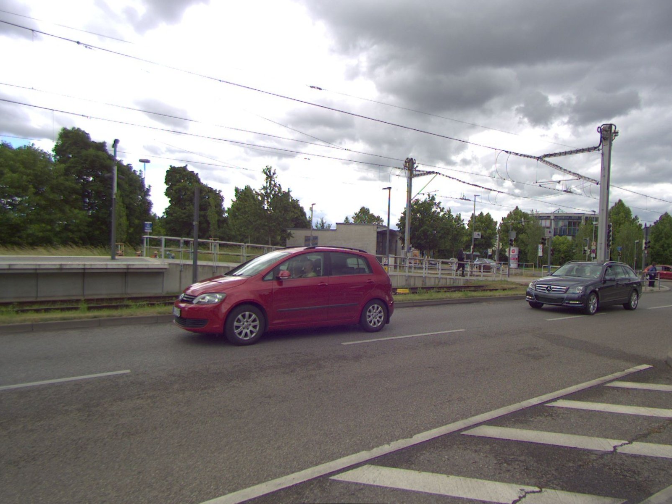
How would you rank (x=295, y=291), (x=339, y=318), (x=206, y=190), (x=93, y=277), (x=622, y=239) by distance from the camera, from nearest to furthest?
(x=295, y=291)
(x=339, y=318)
(x=93, y=277)
(x=206, y=190)
(x=622, y=239)

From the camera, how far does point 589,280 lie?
11.4 m

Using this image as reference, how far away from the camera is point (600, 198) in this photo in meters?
20.6

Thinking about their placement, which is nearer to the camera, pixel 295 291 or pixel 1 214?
pixel 295 291

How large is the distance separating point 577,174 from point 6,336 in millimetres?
24080

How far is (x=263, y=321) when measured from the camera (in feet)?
21.8

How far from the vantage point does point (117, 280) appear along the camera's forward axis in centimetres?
1412

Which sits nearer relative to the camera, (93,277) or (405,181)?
(93,277)

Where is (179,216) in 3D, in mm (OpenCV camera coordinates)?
(-14783, -3176, 39314)

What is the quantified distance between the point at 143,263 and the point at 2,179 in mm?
22849

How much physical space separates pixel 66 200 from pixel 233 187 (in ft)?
42.7

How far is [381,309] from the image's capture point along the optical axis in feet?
26.4

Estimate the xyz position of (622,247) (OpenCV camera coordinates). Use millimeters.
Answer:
(45057, -733, 64060)

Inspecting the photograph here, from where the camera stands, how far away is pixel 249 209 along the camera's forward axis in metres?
34.2

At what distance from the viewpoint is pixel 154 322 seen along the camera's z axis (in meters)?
8.14

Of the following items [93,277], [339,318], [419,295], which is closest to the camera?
[339,318]

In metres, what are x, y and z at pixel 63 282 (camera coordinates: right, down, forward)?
(-8.64, 0.94, 13.30)

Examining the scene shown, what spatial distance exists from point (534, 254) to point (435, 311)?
225 ft

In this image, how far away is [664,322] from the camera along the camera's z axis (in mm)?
9731

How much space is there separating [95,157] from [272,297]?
1308 inches

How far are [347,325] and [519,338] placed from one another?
3.18 m

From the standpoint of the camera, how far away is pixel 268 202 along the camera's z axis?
1351 inches

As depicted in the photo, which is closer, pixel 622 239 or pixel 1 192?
pixel 1 192
